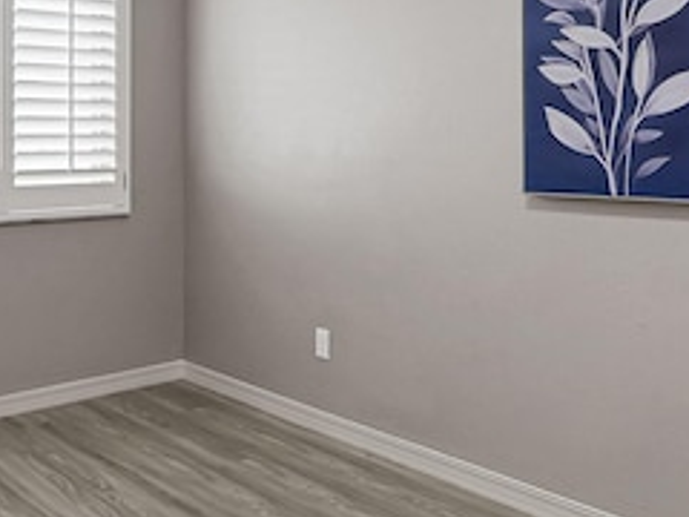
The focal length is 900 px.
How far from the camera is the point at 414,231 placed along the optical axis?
11.4ft

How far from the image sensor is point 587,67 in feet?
9.46

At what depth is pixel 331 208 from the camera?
3772 mm

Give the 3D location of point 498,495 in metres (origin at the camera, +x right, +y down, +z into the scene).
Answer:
(0.49, 0.78, 3.35)

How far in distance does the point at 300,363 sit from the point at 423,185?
1.04 meters

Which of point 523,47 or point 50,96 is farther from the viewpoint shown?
point 50,96

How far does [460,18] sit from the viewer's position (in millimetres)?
3227

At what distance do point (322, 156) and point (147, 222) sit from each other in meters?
1.06

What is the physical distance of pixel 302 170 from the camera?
12.7 ft

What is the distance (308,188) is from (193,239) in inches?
34.6

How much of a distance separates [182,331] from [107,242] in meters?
0.66

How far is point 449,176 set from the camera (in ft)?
11.0

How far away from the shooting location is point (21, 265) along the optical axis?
386cm

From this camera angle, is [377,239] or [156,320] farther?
[156,320]

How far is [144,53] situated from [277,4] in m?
0.75

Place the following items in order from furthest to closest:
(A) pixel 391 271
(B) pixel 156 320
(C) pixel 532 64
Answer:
(B) pixel 156 320 → (A) pixel 391 271 → (C) pixel 532 64

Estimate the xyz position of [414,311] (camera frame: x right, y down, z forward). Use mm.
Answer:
(242, 184, 3523)

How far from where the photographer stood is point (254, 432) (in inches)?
153

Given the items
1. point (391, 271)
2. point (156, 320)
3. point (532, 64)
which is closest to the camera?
point (532, 64)

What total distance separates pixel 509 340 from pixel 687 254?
2.21ft

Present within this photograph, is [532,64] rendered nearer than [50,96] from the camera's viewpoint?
Yes

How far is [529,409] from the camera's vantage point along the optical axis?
10.6ft

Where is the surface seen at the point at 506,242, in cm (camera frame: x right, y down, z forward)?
(53, -7, 321)
